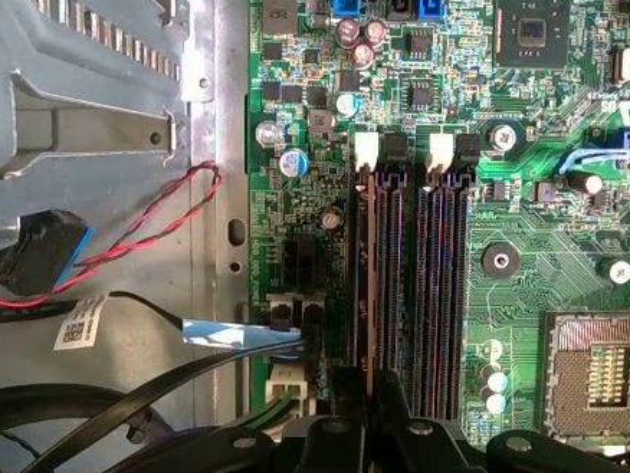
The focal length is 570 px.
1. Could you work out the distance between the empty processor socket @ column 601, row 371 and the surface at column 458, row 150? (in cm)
9.2
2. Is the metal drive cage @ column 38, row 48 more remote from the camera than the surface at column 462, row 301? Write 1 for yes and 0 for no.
0
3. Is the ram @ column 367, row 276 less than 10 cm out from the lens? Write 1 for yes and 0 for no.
0
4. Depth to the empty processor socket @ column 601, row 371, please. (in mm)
186
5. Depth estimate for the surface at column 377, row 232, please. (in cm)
16.6
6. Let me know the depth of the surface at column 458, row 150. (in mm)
159
